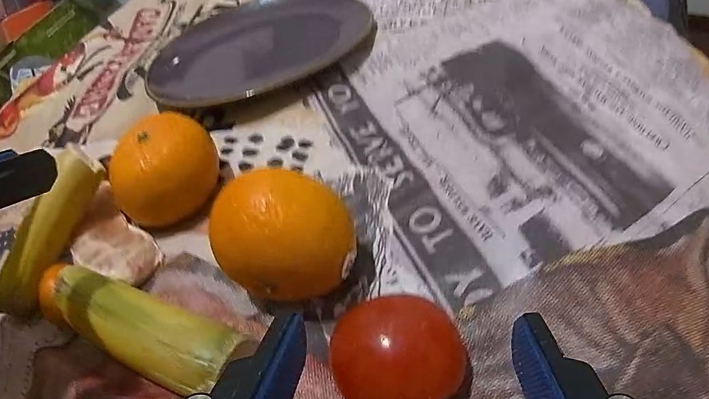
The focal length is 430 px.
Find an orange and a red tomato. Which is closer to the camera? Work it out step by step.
Orange: at (281, 232), depth ≈ 15.2 cm
Red tomato: at (397, 351), depth ≈ 13.0 cm
Depths: 13.0 < 15.2
Closer to the camera: red tomato
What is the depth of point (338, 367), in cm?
13.9
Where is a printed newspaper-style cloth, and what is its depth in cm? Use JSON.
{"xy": [523, 145], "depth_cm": 22.6}
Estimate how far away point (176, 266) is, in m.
0.198
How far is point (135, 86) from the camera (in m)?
0.325
